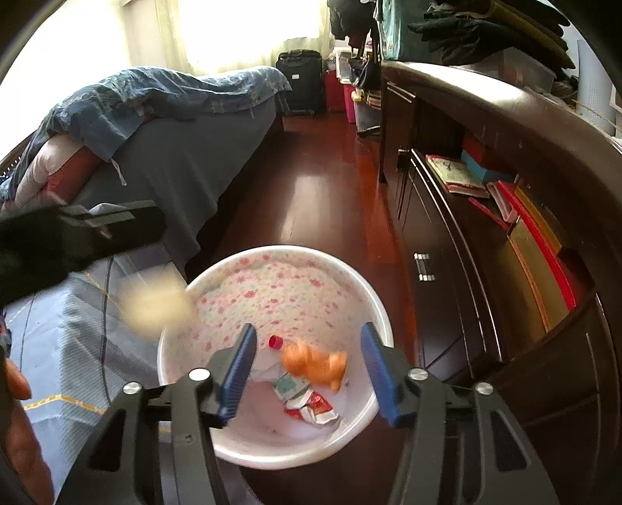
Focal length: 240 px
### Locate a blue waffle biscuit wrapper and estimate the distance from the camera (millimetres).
I can't see the blue waffle biscuit wrapper here.

